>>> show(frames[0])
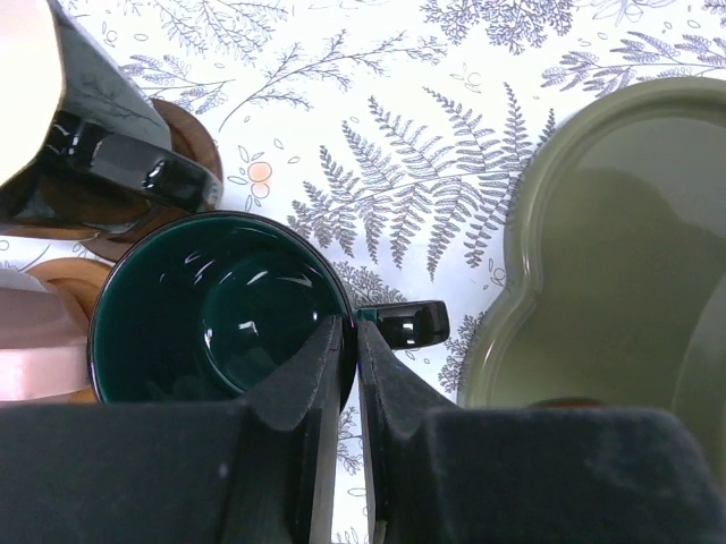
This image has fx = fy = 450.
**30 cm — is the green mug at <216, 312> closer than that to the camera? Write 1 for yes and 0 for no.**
1

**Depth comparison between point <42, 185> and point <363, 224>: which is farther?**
Point <363, 224> sits farther back.

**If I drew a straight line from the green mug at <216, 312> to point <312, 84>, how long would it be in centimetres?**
My estimate is 13.4 cm.

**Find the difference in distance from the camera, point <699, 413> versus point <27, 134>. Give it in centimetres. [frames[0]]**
About 9.9 cm further away.

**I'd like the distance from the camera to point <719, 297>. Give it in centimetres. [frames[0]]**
The depth is 22.3 cm.

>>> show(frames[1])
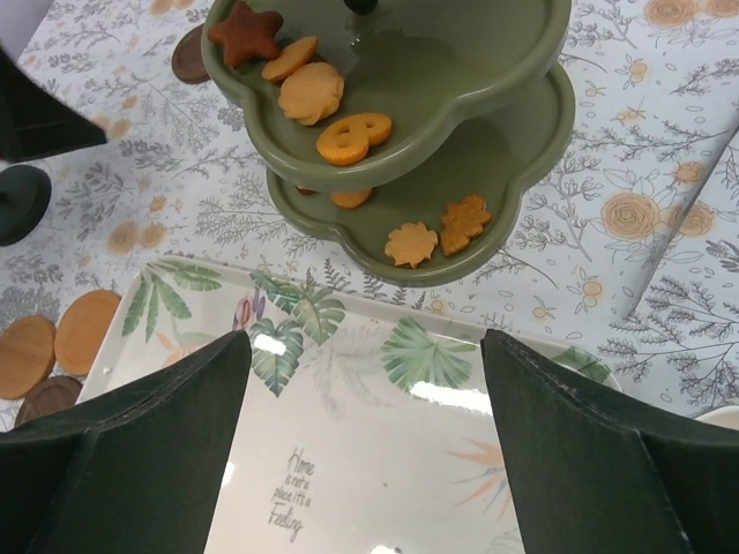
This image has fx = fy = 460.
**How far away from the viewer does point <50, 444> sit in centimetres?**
It's roughly 5.7 cm from the lens.

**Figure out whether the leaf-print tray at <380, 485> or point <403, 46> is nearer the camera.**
Point <403, 46>, it seems.

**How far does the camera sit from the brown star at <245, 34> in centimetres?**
It's about 30.2 cm away.

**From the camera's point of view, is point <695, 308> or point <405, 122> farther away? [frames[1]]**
Point <695, 308> is deeper.

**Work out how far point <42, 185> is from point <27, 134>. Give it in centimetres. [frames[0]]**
The distance is about 1.6 cm.

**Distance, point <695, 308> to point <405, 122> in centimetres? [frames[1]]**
Roughly 23.9 cm.

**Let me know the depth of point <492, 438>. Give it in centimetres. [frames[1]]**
Somewhere near 32.0 cm.

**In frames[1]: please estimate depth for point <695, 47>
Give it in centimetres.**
It's roughly 37.3 cm from the lens.

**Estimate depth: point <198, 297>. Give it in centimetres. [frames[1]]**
Somewhere near 43.5 cm.

